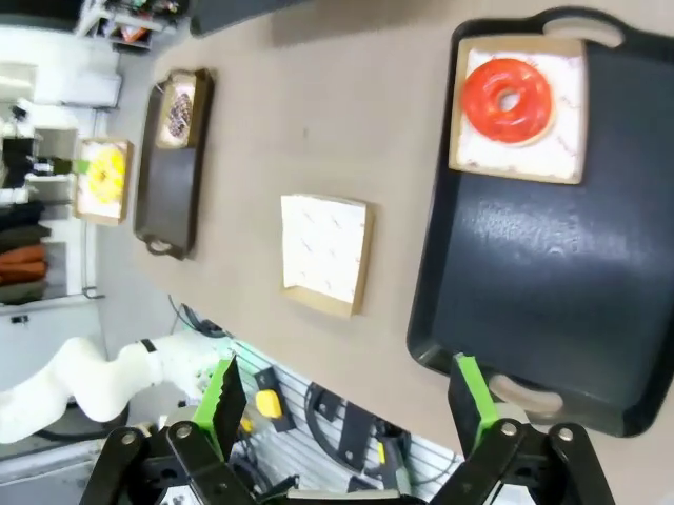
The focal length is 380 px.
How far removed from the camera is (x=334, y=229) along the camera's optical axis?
1.634 feet

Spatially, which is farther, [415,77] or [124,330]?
[124,330]

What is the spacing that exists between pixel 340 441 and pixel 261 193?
0.49 meters

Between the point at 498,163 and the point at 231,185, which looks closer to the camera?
the point at 498,163

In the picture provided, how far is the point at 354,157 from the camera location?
477 millimetres

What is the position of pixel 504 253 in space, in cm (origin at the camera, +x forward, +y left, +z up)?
(36.6, -17.1, 0.8)

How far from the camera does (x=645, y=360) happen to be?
278 millimetres

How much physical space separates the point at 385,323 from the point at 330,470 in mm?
474

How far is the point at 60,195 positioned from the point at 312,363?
12.058 ft

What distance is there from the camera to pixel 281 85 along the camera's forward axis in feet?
1.80

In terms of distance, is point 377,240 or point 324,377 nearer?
point 377,240

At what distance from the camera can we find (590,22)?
27.4cm

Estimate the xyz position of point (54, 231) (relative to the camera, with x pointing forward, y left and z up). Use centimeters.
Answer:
(304.0, 279.5, 28.6)

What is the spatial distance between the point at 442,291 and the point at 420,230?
0.243 feet

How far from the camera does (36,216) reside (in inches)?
109.15

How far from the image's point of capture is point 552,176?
31.7 centimetres

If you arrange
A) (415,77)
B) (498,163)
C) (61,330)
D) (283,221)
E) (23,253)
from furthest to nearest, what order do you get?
(61,330)
(23,253)
(283,221)
(415,77)
(498,163)

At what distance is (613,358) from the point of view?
299 mm

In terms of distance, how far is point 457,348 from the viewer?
405 mm

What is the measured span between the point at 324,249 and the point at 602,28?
17.21 inches

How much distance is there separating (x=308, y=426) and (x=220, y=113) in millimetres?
654

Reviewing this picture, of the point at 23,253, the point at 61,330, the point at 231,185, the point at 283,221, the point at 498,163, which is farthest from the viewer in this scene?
the point at 61,330

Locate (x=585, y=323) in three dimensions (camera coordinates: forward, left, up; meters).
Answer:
(0.318, -0.242, -0.061)
